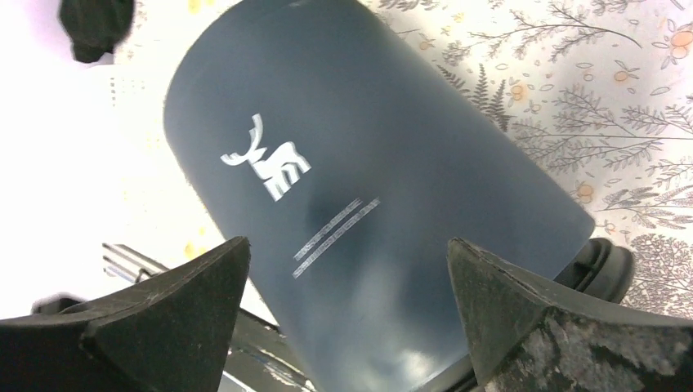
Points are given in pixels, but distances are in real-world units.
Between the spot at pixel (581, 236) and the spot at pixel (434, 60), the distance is 25 centimeters.
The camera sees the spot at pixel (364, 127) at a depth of 20 centimeters.
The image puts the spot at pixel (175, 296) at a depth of 9 centimeters.
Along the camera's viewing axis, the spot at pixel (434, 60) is 37 centimeters out.
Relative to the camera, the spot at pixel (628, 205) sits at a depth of 30 centimeters.
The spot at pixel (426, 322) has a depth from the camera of 17 centimeters.
